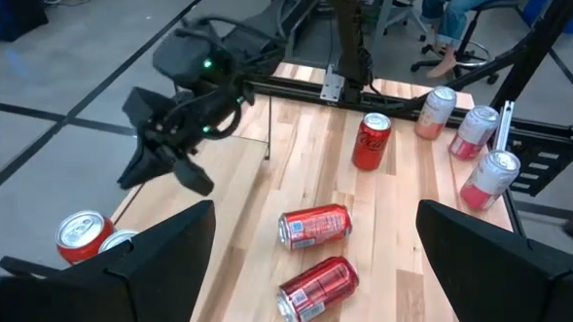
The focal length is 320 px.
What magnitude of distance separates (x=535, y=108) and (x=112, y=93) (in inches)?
116.72

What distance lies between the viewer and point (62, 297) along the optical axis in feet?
0.145

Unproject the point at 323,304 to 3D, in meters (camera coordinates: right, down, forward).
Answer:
(0.053, 0.207, 0.453)

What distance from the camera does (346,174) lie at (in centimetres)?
70.3

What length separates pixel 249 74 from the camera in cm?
40.4

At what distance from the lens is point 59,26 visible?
275.7 centimetres

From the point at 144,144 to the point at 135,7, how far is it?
336.7 centimetres

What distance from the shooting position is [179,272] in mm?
79

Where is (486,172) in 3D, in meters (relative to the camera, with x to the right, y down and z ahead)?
(0.384, 0.022, 0.597)

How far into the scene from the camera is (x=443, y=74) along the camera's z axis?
2475mm

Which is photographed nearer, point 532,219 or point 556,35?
point 556,35

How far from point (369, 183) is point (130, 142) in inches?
62.09

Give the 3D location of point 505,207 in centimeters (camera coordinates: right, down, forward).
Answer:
(46.4, 9.9, 65.9)

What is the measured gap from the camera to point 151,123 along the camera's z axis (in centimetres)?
36.4

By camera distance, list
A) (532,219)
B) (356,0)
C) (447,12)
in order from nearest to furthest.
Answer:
(356,0)
(532,219)
(447,12)

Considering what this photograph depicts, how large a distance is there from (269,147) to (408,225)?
34.7cm

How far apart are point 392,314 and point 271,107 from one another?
0.572 m

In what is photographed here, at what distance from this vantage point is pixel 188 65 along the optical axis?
0.344 meters

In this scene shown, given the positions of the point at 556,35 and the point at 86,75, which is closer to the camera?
the point at 556,35

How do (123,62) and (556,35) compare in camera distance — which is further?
(123,62)

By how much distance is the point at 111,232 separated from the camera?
1.311 feet

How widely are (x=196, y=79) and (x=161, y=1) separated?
3501 mm

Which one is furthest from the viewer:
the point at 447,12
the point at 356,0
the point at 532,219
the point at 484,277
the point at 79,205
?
the point at 447,12
